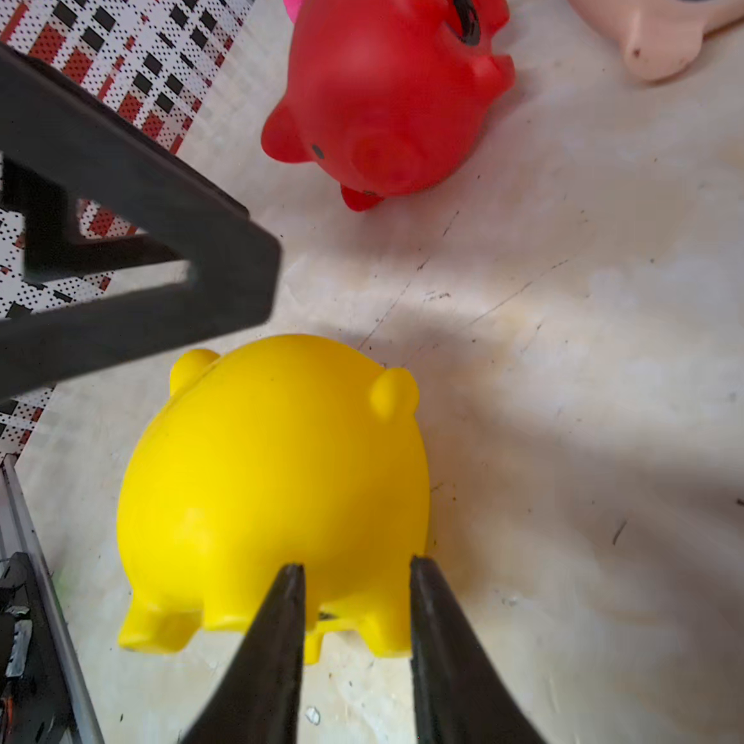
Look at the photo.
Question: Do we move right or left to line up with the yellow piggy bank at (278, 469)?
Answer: left

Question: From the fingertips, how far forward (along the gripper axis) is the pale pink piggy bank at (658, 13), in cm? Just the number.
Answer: 13.2

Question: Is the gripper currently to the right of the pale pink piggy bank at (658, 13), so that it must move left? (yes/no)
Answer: no

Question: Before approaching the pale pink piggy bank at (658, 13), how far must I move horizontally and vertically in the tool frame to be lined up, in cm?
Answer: 11.1 right, 12.1 up

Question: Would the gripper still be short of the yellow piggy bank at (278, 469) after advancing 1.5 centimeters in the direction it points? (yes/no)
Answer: yes

